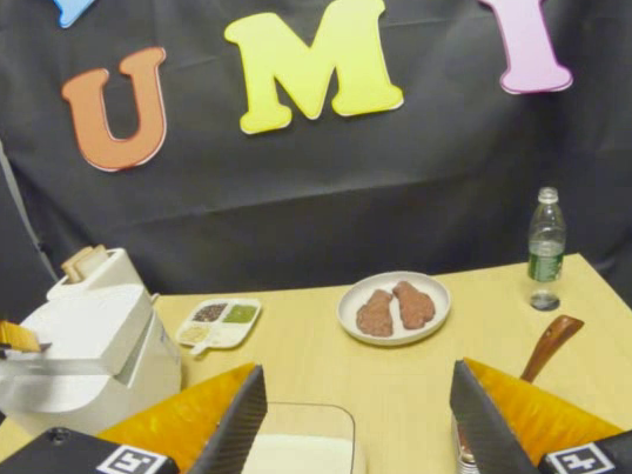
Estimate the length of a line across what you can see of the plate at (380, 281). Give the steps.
Real size ≈ 20.9 cm
Edge pixels: (337, 308), (449, 308)
Apparent size = 449 - 337 = 112 px
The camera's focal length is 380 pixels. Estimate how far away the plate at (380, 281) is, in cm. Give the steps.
Distance from the camera = focal length × real size / apparent size = 380 × 20.9 / 112 = 70.9 cm
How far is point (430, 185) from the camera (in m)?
0.828
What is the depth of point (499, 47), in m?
0.718
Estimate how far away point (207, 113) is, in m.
0.788
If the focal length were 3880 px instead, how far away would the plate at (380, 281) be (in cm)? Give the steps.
Distance from the camera = focal length × real size / apparent size = 3880 × 20.9 / 112 = 724.0 cm
